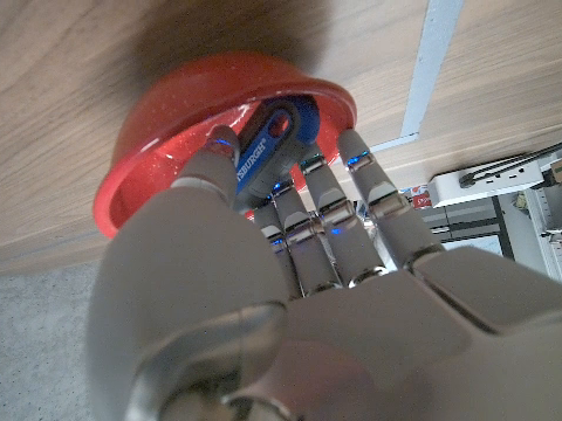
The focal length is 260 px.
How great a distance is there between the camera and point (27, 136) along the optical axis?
182 mm

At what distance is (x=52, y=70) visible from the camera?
13.6 centimetres

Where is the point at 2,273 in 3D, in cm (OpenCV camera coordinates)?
(-89.3, 18.5, 76.7)

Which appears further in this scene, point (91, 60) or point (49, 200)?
point (49, 200)

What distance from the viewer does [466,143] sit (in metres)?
0.36

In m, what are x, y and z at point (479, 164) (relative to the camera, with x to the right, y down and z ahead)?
(0.329, -0.070, 0.460)

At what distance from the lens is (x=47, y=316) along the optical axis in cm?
92.9

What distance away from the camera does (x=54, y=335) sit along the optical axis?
93.6 cm

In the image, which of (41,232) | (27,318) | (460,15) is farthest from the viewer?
(27,318)

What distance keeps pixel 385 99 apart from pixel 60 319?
131.2cm

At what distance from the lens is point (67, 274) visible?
3.367 feet

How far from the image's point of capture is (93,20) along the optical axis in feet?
0.38

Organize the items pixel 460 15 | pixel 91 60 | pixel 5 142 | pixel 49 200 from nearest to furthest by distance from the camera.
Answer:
pixel 91 60 → pixel 460 15 → pixel 5 142 → pixel 49 200

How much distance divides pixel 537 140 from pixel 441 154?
14.0 cm

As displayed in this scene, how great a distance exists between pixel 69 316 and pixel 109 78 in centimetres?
124.3

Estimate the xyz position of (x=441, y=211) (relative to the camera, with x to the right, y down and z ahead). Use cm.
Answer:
(112.2, 0.9, 190.5)

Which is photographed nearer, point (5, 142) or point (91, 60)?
point (91, 60)

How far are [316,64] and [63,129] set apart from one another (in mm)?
184

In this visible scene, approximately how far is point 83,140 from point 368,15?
0.708 ft

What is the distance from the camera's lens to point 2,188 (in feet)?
0.82

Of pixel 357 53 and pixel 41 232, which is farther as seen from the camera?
pixel 41 232

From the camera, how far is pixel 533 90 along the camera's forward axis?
0.26 meters

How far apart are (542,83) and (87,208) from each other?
0.52 metres
